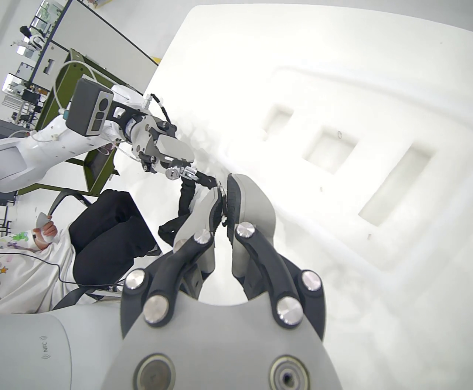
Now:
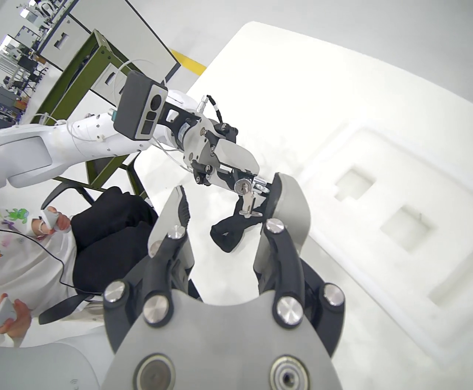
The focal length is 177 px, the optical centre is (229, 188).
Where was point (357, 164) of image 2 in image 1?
[277, 103]
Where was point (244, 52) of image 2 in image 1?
[189, 35]
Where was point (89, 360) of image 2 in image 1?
[59, 326]
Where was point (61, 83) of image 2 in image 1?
[48, 102]
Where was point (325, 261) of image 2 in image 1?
hidden
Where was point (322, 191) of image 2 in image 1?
[249, 136]
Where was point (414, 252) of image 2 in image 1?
[337, 172]
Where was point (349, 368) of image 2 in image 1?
hidden
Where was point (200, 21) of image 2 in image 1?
[177, 25]
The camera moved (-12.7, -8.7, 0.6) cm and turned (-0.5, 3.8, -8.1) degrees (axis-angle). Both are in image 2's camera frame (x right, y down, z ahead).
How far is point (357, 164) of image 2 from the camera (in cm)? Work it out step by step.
Match in image 1: (277, 103)
Lens distortion: too large to triangulate
Estimated depth: about 26.7 cm
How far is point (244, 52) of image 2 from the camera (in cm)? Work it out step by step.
Match in image 1: (189, 35)
Lens distortion: too large to triangulate
Estimated depth: about 48.6 cm
